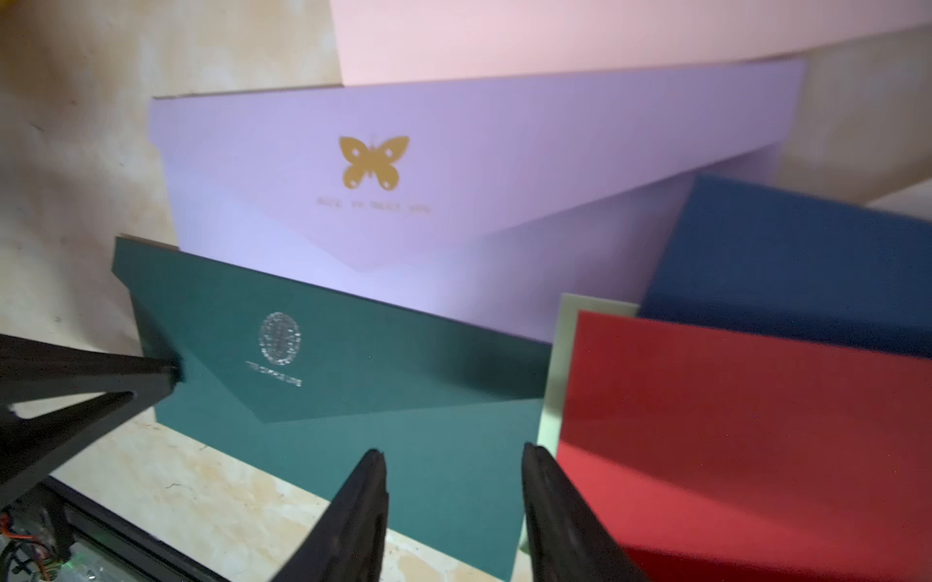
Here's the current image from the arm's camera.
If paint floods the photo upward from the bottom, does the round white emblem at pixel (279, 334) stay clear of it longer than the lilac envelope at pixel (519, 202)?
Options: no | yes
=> no
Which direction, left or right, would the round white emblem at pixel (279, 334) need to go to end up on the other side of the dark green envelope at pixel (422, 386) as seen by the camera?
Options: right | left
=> right
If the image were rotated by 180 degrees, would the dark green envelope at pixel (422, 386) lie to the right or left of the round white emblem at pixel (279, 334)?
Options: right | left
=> left
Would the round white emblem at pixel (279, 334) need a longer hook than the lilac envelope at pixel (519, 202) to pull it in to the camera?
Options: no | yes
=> yes
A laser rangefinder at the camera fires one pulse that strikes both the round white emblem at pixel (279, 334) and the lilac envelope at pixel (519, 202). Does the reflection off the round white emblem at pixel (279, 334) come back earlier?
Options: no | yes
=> no
